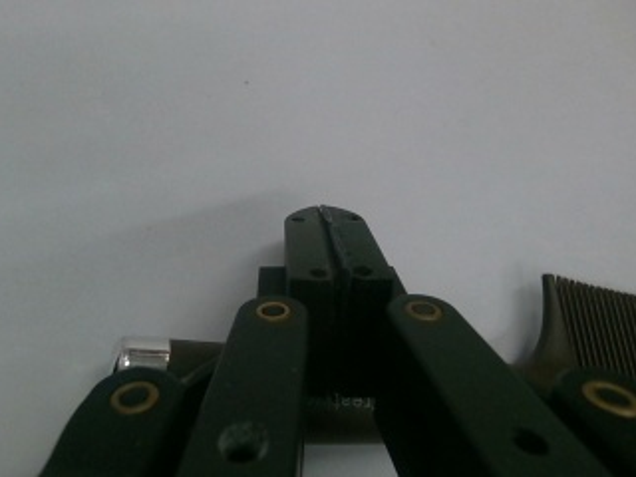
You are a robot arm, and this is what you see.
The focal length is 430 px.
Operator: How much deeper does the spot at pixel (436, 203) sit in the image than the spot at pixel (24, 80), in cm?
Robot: 3.7 cm
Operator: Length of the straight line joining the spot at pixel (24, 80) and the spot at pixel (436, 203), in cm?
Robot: 11.8 cm
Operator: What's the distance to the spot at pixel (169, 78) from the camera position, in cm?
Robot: 11.5 cm
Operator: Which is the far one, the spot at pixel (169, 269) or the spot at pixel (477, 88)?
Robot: the spot at pixel (477, 88)
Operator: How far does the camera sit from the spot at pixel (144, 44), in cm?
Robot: 11.5 cm
